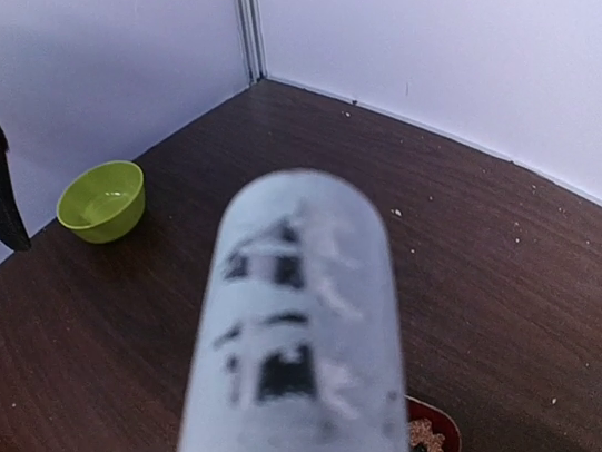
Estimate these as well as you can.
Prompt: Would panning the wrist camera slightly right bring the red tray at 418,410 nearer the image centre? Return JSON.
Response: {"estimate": "yes"}

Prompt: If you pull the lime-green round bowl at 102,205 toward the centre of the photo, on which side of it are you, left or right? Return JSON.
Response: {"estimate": "right"}

